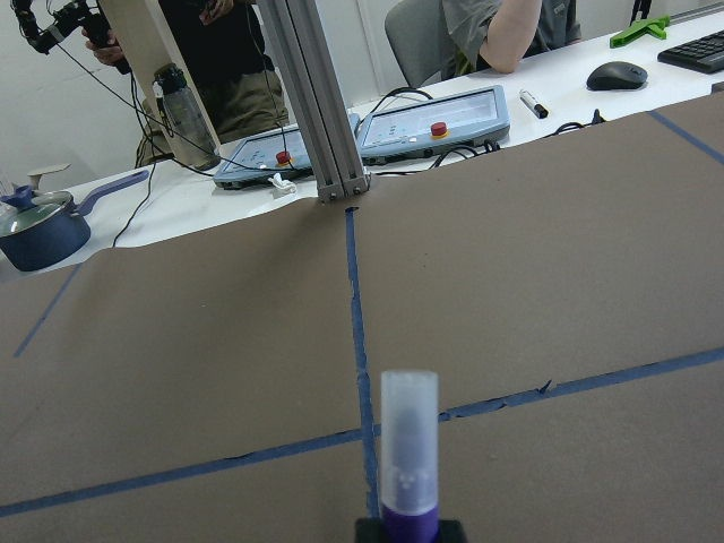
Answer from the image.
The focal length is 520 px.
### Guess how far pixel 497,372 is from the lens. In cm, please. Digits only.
39.5

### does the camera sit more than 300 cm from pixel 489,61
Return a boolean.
false

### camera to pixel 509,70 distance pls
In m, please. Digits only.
1.240

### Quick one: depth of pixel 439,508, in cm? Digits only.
32.2

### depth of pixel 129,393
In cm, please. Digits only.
49.0

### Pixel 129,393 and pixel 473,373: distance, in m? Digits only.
0.318

